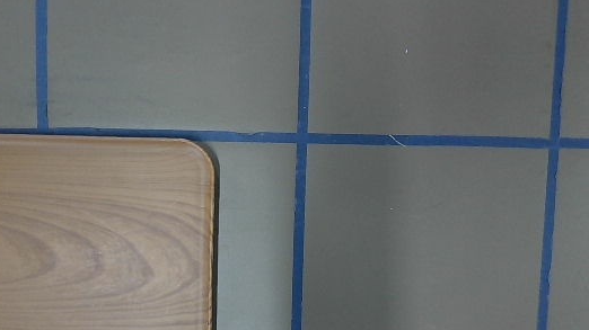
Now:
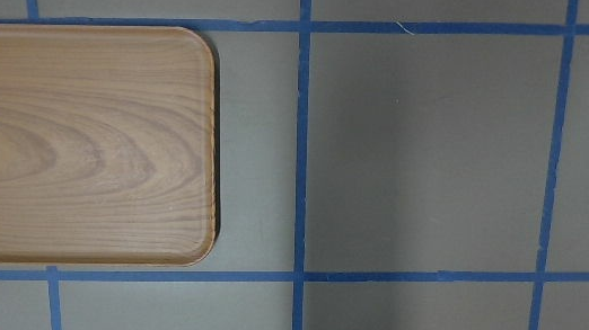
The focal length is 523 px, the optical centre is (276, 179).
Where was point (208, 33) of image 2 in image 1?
[209, 143]
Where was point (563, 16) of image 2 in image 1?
[547, 130]
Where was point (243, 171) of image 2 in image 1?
[240, 276]
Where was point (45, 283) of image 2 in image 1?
out of view
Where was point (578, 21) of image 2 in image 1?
[561, 135]
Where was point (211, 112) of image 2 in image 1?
[210, 218]
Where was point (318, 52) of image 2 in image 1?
[315, 162]
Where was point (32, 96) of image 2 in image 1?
[36, 201]
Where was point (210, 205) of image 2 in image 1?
[206, 310]
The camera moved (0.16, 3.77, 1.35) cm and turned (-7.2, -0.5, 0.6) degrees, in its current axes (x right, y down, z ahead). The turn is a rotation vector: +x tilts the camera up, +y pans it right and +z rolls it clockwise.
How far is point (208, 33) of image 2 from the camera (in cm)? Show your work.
In image 1: (209, 143)
Lens distortion: small
Without the rotation = (209, 143) rotated by (7.2, 0.5, -0.6) degrees = (212, 77)
Disparity in y = 77 − 33 = 44 px
Pixels from centre = 77 − 179 = -102 px
Depth = (focal length × move down − pixels from centre × move ahead) ÷ disparity = (523 × 3.77 − (-102) × 1.35) ÷ 44 = (1971.71 − (-137.7)) ÷ 44 = 2109.41 ÷ 44 = 47.9 cm
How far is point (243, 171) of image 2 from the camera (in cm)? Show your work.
In image 1: (240, 276)
Lens distortion: small
Without the rotation = (240, 276) rotated by (7.2, 0.5, -0.6) degrees = (246, 210)
Disparity in y = 210 − 171 = 39 px
Pixels from centre = 210 − 179 = 31 px
Depth = (focal length × move down − pixels from centre × move ahead) ÷ disparity = (523 × 3.77 − 31 × 1.35) ÷ 39 = (1971.71 − 41.85) ÷ 39 = 1929.86 ÷ 39 = 49.5 cm
